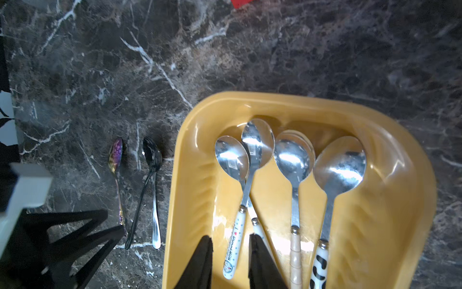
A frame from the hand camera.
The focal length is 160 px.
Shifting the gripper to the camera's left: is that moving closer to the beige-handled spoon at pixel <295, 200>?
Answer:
No.
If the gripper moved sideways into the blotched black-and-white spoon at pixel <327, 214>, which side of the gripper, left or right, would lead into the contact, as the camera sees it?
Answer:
Right.
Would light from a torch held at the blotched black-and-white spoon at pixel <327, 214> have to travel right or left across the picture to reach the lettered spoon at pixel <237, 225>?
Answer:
Left.
